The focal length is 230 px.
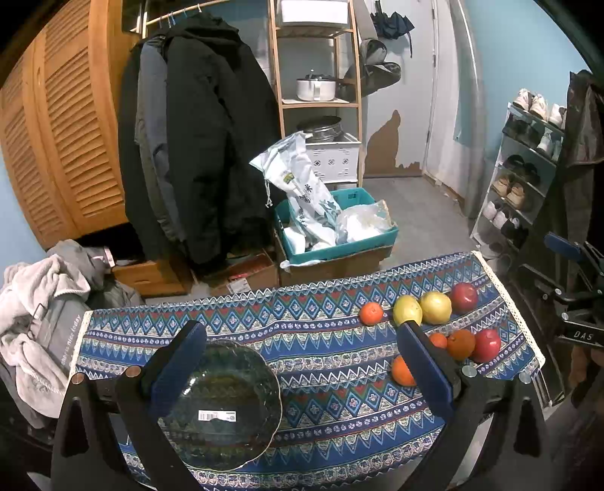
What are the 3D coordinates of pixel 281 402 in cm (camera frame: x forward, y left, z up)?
(31.5, 3.0, -23.5)

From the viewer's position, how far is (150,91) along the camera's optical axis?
15.40 inches

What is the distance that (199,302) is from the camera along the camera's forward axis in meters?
0.479

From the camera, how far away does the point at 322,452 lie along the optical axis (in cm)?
25.1

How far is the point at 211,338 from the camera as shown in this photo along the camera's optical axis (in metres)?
0.433

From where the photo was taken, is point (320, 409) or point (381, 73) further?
point (381, 73)

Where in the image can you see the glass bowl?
[223,408]

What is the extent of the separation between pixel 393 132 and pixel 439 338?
1.650 meters

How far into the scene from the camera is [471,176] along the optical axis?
3.900 ft

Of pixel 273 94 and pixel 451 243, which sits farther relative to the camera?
pixel 451 243

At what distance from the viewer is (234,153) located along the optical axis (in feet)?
1.884

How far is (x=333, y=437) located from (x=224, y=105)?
0.761 metres

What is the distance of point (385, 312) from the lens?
461mm

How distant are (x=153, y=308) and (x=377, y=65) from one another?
1.057m

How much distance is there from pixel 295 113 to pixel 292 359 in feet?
3.233

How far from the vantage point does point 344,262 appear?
0.687m

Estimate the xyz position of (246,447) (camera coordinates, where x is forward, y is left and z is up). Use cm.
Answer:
(27.2, 8.7, -31.2)
